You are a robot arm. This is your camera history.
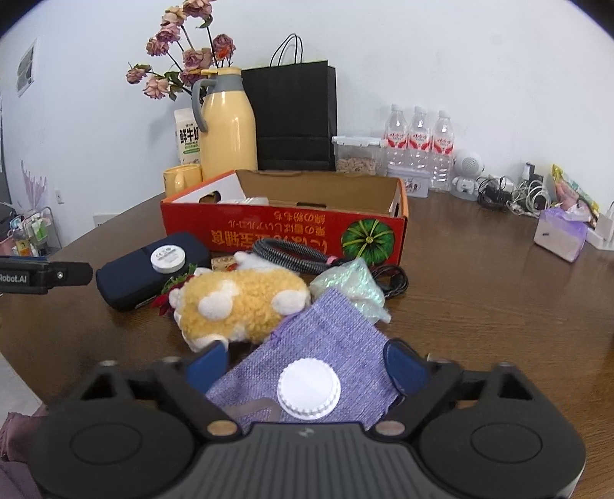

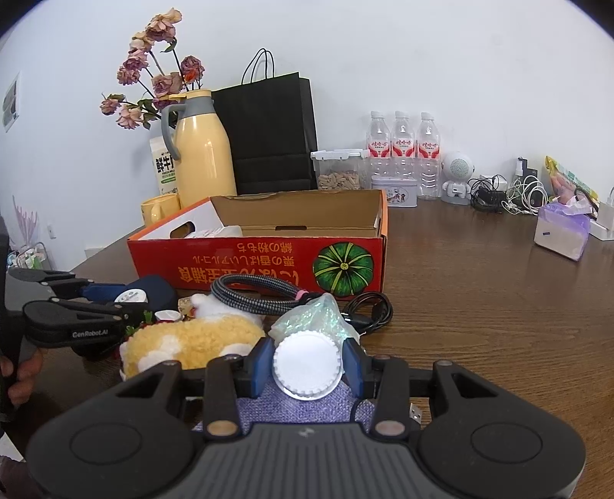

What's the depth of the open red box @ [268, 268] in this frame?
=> 0.294 meters
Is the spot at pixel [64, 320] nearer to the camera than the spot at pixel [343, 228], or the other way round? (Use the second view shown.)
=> the spot at pixel [64, 320]
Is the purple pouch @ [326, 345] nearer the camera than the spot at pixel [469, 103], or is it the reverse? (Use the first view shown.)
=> the purple pouch @ [326, 345]
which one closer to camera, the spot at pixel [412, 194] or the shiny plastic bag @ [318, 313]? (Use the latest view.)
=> the shiny plastic bag @ [318, 313]
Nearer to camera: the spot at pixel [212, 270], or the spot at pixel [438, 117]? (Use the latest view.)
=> the spot at pixel [212, 270]
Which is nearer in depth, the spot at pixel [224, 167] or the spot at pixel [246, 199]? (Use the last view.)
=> the spot at pixel [246, 199]
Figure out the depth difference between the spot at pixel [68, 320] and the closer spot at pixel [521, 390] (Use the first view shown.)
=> 0.181 meters
